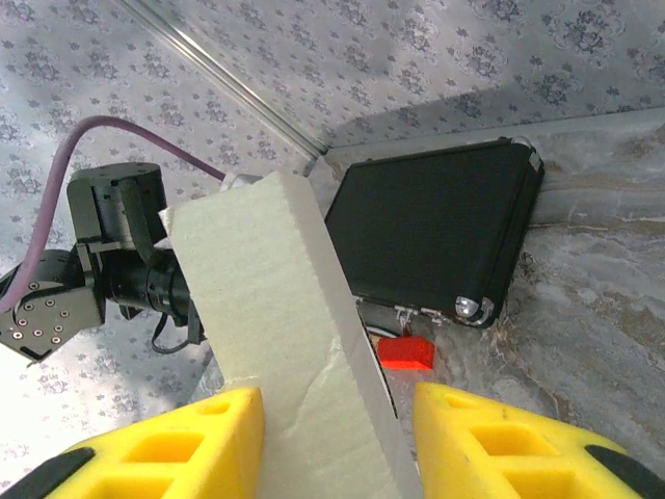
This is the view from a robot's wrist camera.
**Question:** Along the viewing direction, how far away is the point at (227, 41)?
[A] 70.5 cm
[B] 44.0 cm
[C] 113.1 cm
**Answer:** [A] 70.5 cm

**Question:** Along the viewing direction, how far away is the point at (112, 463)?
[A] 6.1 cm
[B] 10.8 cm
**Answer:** [A] 6.1 cm

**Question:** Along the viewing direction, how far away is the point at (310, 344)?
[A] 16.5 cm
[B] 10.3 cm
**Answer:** [B] 10.3 cm

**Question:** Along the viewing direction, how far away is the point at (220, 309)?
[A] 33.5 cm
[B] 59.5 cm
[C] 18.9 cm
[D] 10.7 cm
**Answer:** [D] 10.7 cm

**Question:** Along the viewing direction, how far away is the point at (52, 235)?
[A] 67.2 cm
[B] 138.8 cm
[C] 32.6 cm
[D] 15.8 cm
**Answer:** [A] 67.2 cm

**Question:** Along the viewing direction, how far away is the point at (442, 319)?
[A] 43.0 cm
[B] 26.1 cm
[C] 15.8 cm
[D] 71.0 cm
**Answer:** [A] 43.0 cm

